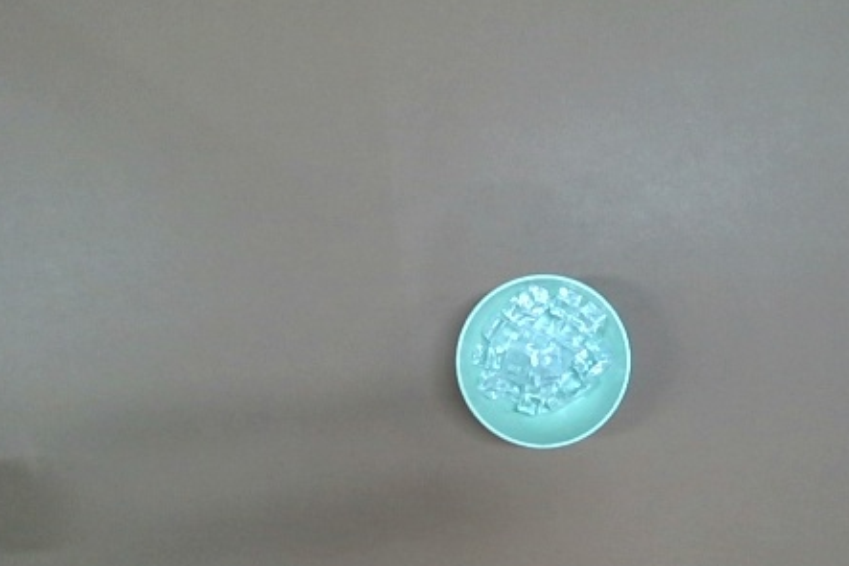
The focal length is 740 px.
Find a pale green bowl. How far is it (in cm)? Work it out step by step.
Position in the image: (554, 428)
Endpoints: (543, 275), (543, 448)
Apparent span = 448 - 275 = 173 px
Actual span ≈ 13.6 cm
Distance = focal length * actual span / apparent span = 740 * 13.6 / 173 = 58.2 cm
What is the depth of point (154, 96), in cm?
59.2
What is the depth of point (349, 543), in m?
0.650
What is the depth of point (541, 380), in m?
0.603
